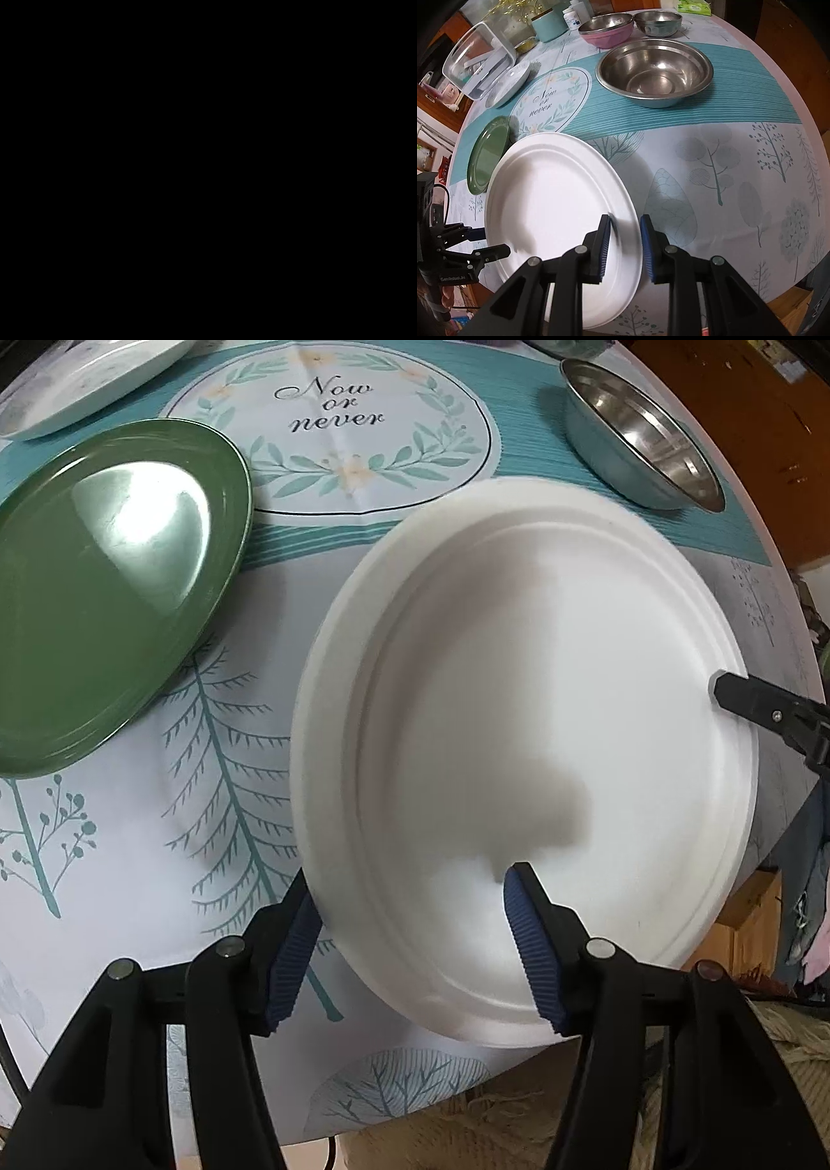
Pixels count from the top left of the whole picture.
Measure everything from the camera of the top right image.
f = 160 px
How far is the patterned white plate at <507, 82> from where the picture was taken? 31.9 cm.
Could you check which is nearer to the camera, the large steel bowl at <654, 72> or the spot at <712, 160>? The spot at <712, 160>.
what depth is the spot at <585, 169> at 13.1 cm.
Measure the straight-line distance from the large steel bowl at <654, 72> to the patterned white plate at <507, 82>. 44.2 cm.
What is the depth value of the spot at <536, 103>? 24.8 cm.
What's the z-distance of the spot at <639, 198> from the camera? 16.4 cm.
